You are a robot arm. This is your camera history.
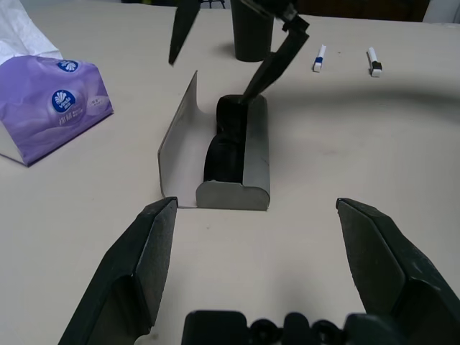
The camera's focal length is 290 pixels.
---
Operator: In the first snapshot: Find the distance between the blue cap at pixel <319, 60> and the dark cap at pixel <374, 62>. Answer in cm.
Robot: 7.9cm.
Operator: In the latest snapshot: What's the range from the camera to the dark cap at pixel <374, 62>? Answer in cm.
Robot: 41.9cm.
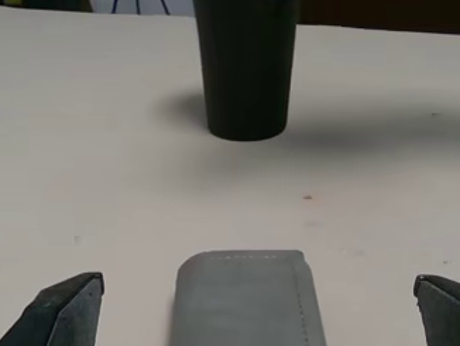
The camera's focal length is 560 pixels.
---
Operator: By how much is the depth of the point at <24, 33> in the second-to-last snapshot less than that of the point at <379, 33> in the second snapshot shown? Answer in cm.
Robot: 37.1cm.
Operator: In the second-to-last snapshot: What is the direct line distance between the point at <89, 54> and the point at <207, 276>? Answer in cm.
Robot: 52.8cm.
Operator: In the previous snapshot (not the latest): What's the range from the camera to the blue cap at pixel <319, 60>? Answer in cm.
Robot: 43.7cm.
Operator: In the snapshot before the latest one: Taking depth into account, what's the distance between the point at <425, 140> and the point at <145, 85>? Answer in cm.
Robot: 36.6cm.
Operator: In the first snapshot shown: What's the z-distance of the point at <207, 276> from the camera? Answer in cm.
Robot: 18.3cm.
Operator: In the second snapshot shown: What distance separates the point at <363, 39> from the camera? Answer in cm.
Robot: 64.8cm.
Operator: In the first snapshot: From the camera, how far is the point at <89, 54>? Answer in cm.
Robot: 53.7cm.
